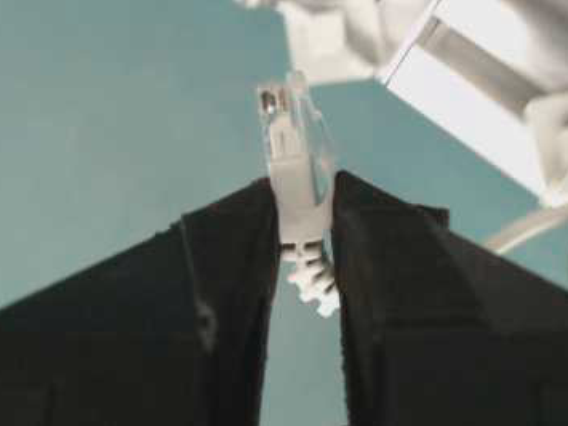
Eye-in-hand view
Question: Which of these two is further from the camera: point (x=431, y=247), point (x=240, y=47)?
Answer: point (x=240, y=47)

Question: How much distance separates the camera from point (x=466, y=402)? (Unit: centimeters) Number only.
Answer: 7.8

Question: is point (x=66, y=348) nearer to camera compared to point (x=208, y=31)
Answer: Yes.

